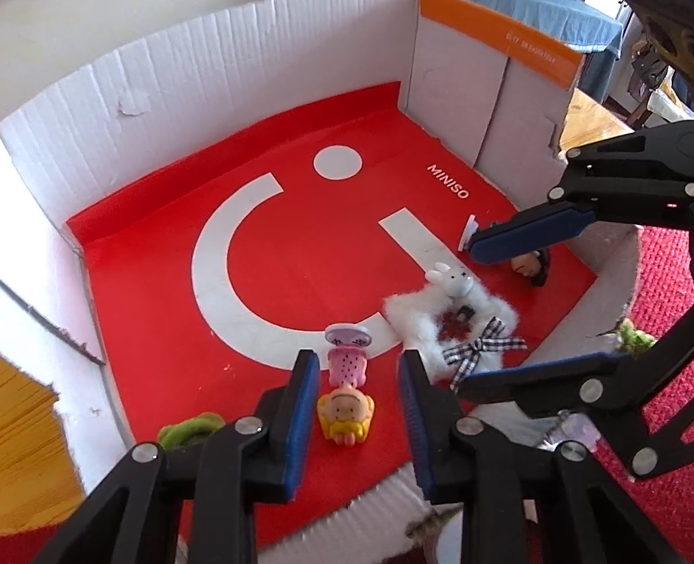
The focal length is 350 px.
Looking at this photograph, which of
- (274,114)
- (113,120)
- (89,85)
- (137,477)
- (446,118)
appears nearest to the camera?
(137,477)

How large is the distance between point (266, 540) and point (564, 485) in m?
0.12

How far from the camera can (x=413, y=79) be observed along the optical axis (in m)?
0.24

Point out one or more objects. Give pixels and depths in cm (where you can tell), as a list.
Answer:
- small doll (346, 390): 13.0 cm
- low white cardboard box (220, 47): 15.5 cm
- green ring (186, 428)

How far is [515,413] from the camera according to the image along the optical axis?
0.12 metres

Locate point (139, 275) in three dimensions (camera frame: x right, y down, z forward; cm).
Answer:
(-12.0, -0.3, 17.7)

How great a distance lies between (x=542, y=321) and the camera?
0.532 feet

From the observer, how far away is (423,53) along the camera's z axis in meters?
0.21

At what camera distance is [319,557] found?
94 millimetres

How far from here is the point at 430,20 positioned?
187 millimetres

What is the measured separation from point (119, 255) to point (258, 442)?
0.17 m

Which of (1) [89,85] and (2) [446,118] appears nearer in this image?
(1) [89,85]

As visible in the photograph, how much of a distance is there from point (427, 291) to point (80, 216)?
0.669ft

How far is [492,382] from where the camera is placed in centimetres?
11.2

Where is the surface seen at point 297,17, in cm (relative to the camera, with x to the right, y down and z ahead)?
(-3.1, -15.6, 16.3)

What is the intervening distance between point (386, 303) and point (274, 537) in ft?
0.39

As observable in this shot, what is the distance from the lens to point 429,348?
0.14m

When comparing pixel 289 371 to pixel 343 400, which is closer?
pixel 343 400
